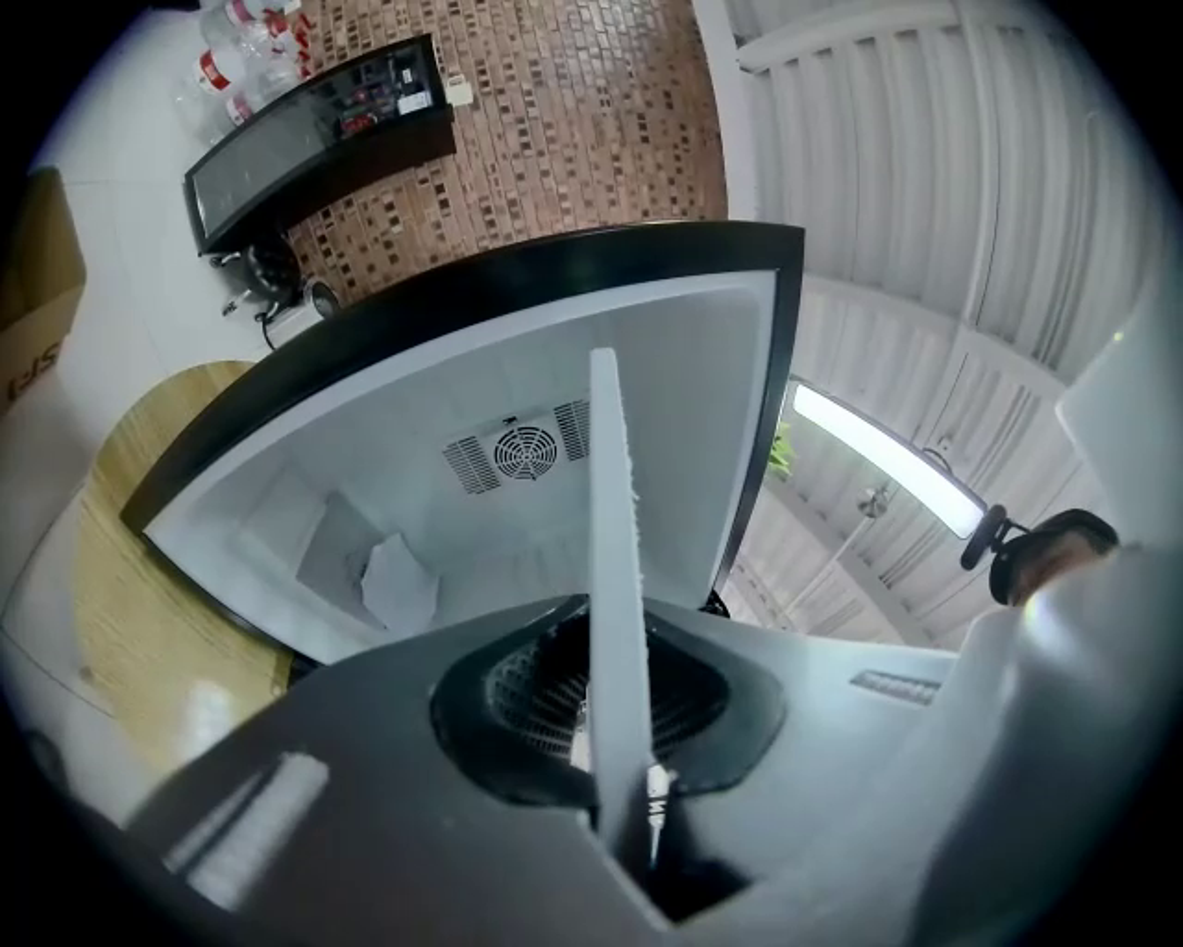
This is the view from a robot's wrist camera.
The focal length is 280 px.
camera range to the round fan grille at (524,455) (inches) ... 13.1
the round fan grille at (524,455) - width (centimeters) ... 7.5
